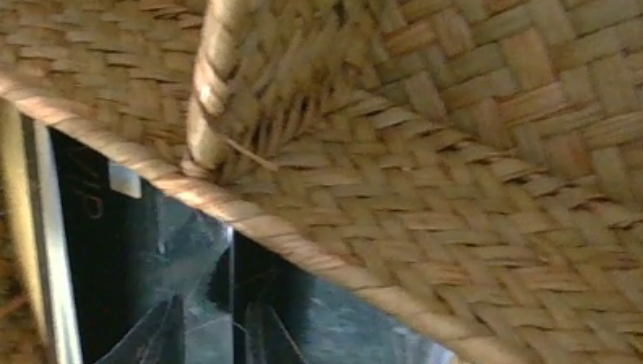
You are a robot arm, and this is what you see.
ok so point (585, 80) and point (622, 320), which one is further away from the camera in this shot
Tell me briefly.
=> Point (585, 80) is more distant.
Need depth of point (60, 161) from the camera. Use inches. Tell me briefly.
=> Its depth is about 6 inches.
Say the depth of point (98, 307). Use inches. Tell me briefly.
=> About 6 inches.
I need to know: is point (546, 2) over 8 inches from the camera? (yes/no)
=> No.
